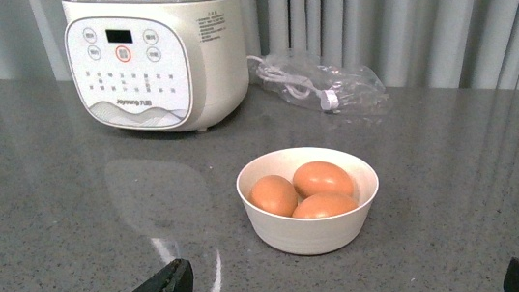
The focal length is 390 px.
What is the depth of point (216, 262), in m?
0.30
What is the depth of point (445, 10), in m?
0.66
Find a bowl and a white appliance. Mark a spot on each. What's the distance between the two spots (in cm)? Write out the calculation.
Bowl: at (295, 236), depth ≈ 29.2 cm
White appliance: at (156, 43), depth ≈ 42.8 cm
Difference across the image ≈ 25.4 cm
Depth difference = 42.8 - 29.2 = 13.6 cm
Total distance = √(difference across the image² + depth difference²) = √(25.4² + 13.6²) = 28.8 cm
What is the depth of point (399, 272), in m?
0.30
